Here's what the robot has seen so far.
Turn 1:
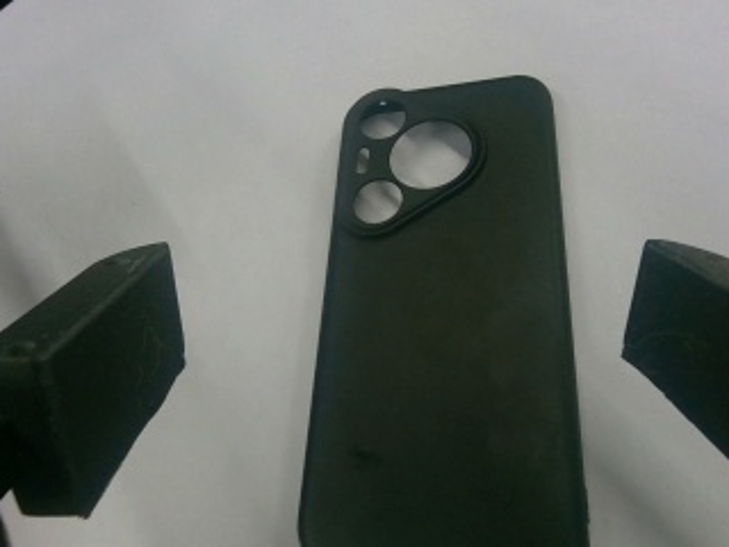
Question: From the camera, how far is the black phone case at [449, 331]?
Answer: 5.9 inches

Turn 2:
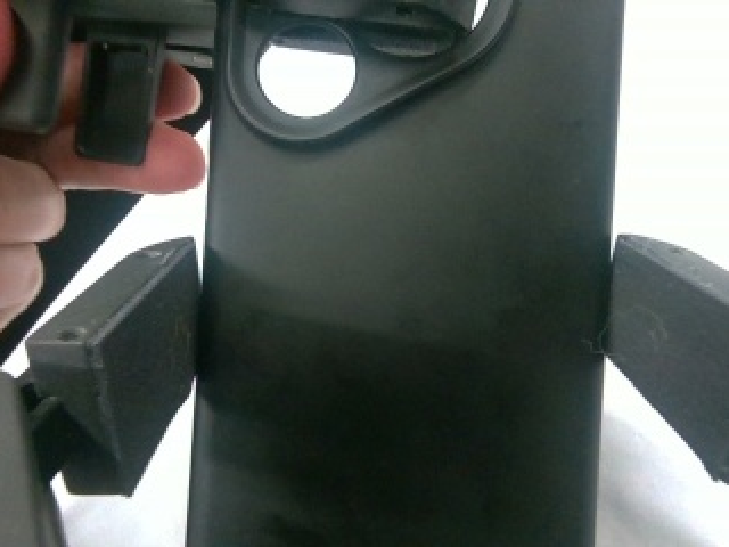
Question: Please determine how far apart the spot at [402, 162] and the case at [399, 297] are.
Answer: 0.9 inches

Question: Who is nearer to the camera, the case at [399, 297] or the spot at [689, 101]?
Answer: the case at [399, 297]

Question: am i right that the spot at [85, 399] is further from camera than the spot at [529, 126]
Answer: no

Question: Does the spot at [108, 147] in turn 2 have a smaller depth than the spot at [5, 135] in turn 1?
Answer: yes

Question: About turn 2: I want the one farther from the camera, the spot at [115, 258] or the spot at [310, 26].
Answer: the spot at [115, 258]

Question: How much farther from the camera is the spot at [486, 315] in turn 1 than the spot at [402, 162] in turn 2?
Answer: 2.4 inches

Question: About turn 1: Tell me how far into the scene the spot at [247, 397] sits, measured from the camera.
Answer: 6.7 inches

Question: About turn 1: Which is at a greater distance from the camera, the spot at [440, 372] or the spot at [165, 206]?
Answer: the spot at [165, 206]

